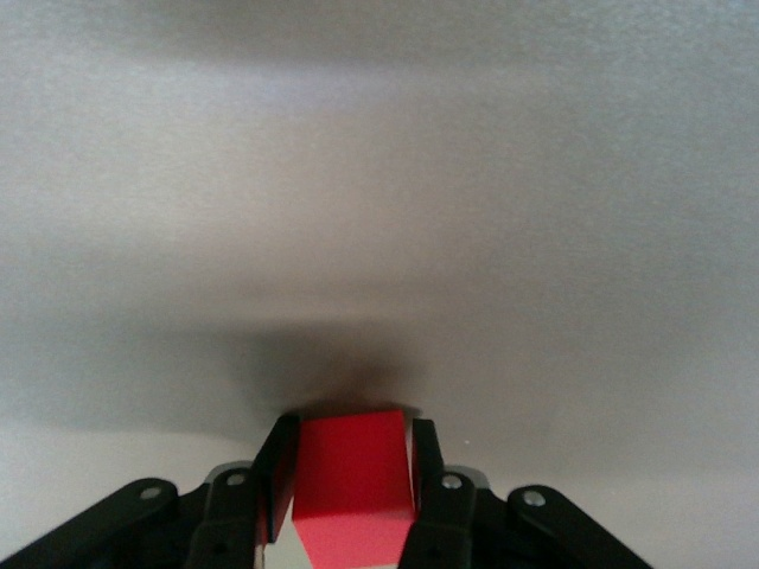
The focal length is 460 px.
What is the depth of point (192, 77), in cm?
9.1
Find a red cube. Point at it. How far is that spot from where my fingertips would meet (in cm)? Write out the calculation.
Where the fingertips would meet: pixel (354, 463), depth ≈ 16.4 cm
Red cube: pixel (354, 515), depth ≈ 12.8 cm
Ahead = object depth - fingertip depth = 12.8 - 16.4 = -3.6 cm
Right of the fingertips ≈ 0.2 cm
Down from the fingertips ≈ 0.1 cm
Distance = √(ahead² + right² + down²) = √((-3.6)² + 0.2² + 0.1²) = 3.6 cm
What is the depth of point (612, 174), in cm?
10.6
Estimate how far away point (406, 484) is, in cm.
13.3
